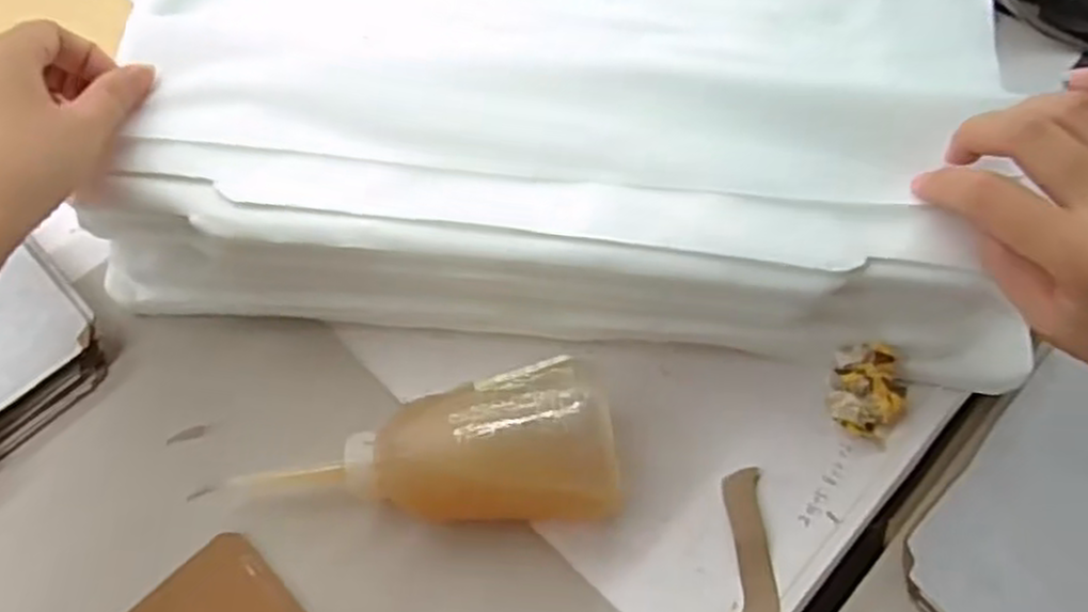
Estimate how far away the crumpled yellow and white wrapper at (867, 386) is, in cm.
39.3
